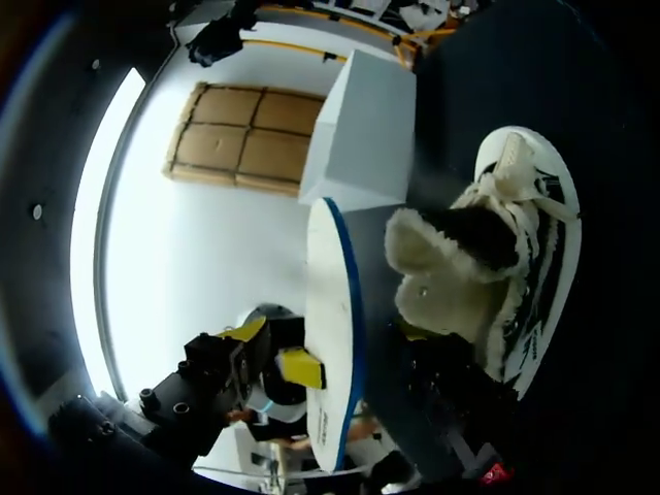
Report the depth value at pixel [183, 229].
The camera's distance to pixel [183, 229] comes out to 1.29 m.
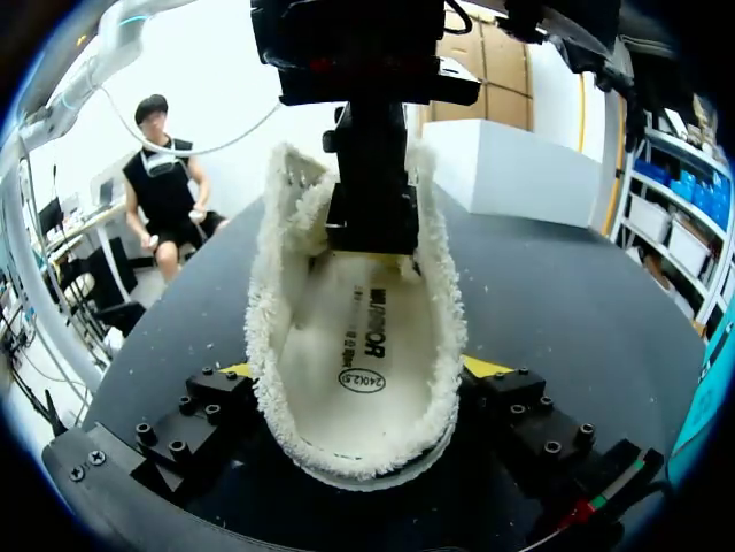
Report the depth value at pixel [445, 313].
The camera's distance to pixel [445, 313] comes out to 0.08 m.
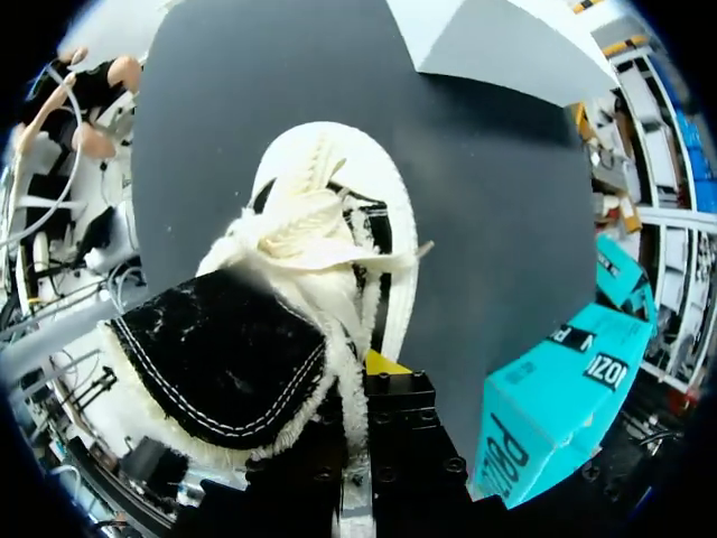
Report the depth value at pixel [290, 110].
The camera's distance to pixel [290, 110] comes out to 0.19 m.
